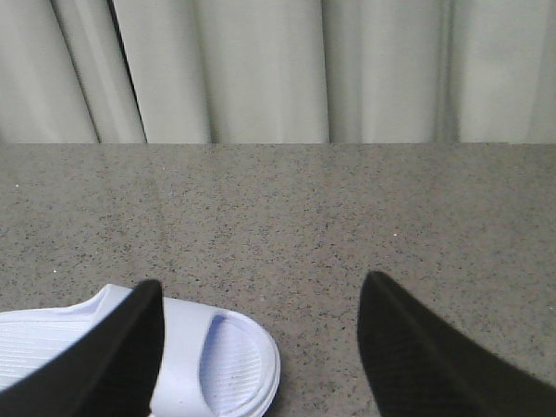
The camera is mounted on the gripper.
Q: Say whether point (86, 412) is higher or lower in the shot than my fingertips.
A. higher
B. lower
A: B.
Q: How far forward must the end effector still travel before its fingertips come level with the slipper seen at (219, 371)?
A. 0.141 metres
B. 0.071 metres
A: A.
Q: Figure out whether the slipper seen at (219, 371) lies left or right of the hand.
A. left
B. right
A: A.
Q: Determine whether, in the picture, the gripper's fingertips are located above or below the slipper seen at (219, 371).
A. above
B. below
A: A.
